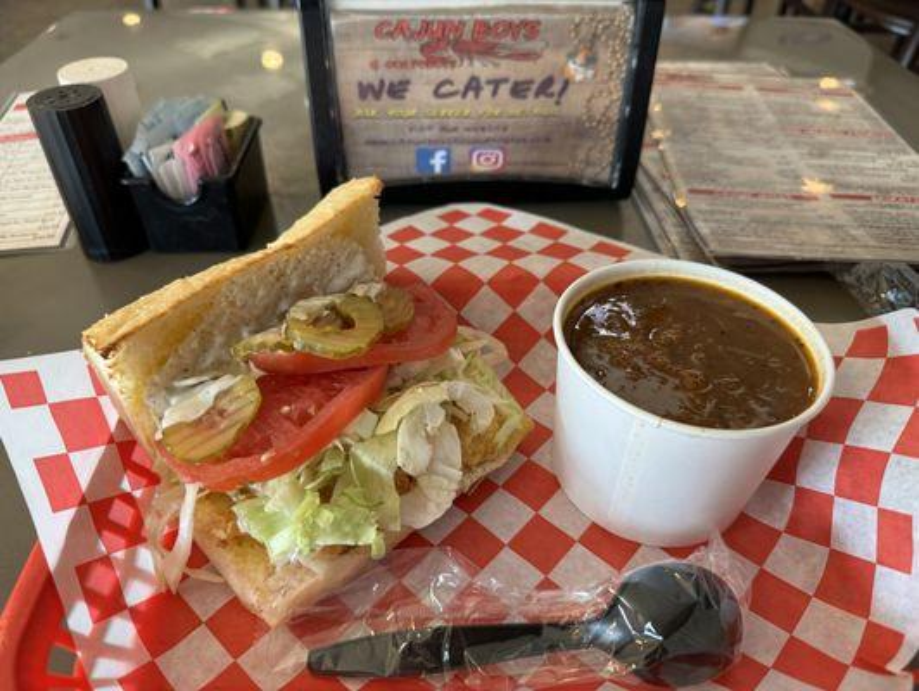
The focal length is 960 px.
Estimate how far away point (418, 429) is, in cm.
34.6
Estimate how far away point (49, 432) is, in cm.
34.6
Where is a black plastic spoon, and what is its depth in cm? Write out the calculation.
Position in the image: (629, 631)
Edges: (308, 662), (740, 617)
Size in pixels = sqrt((740 - 308)^2 + (662 - 617)^2) = 434 px
Actual size ≈ 14.0 cm
Distance from the camera = focal length * actual size / size in pixels = 960 * 14.0 / 434 = 31.0 cm
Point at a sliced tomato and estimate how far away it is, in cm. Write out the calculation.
Position in the image: (289, 425)
Edges: (185, 481), (384, 367)
Size in pixels = sqrt((384 - 185)^2 + (481 - 367)^2) = 229 px
Actual size ≈ 8.0 cm
Distance from the camera = focal length * actual size / size in pixels = 960 * 8.0 / 229 = 33.5 cm
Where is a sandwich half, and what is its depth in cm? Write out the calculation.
Position in the image: (304, 406)
Edges: (149, 451), (501, 348)
Size in pixels = sqrt((501 - 149)^2 + (451 - 348)^2) = 367 px
Actual size ≈ 13.1 cm
Distance from the camera = focal length * actual size / size in pixels = 960 * 13.1 / 367 = 34.3 cm
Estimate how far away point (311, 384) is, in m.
0.35
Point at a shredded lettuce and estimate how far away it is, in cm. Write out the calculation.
Position in the image: (389, 453)
Edges: (268, 546), (503, 356)
Size in pixels = sqrt((503 - 268)^2 + (546 - 356)^2) = 302 px
Actual size ≈ 10.7 cm
Distance from the camera = focal length * actual size / size in pixels = 960 * 10.7 / 302 = 34.0 cm
